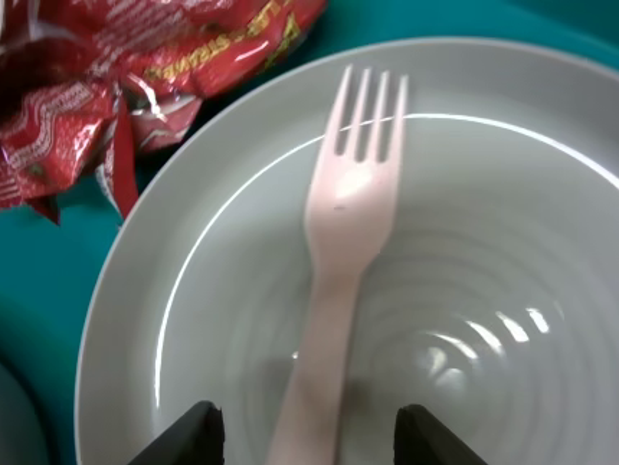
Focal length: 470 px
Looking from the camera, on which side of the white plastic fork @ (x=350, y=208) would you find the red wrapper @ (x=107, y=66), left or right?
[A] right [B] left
B
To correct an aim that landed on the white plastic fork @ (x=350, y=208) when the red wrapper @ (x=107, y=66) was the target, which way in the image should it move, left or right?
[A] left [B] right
A
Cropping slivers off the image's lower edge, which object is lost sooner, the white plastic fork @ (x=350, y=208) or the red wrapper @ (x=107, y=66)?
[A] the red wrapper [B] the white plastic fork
B
